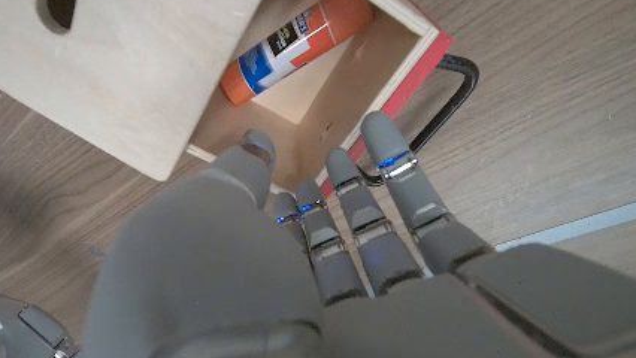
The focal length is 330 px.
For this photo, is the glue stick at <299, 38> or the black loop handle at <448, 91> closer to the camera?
glue stick

